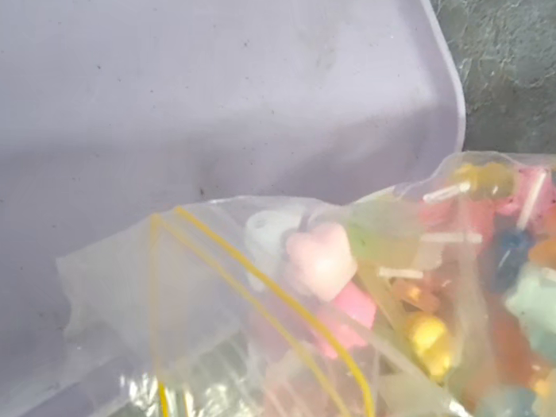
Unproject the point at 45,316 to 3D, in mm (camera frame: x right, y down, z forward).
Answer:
(-62, 28, 155)

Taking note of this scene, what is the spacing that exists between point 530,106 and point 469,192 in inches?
3.18

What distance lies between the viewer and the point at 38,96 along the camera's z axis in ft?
0.508

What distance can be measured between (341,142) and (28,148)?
9.2 centimetres

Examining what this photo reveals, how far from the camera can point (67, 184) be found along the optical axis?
0.157 meters

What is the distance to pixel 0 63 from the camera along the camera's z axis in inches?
6.01

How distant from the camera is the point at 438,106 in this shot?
185mm

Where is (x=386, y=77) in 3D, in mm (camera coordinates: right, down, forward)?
(39, -43, 185)

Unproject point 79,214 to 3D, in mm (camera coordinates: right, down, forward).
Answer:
(-54, 2, 157)

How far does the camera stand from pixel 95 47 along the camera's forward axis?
15.9 centimetres

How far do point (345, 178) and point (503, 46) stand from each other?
0.087 meters

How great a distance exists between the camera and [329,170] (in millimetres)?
179

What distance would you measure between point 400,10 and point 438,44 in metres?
0.018

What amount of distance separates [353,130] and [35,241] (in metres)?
0.100

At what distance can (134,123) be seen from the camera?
16.2 cm

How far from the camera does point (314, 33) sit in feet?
0.584

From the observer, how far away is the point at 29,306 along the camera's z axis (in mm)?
154
